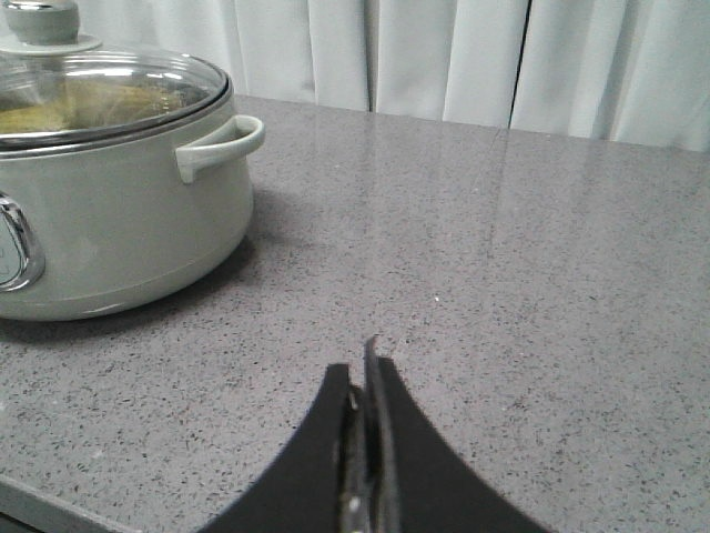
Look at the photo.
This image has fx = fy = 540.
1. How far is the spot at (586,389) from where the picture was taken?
Maybe 346 millimetres.
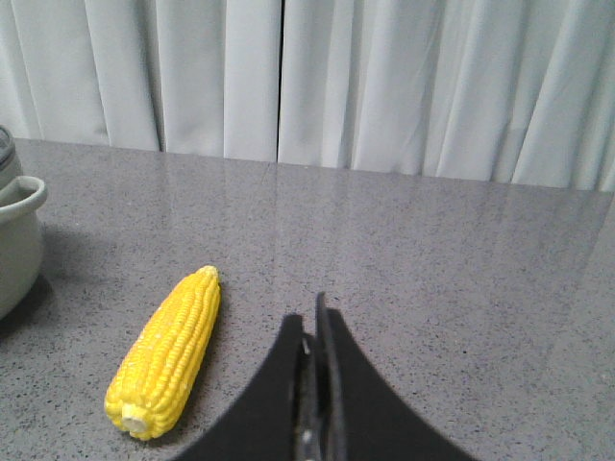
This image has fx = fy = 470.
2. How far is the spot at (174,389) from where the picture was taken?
Maybe 318 millimetres.
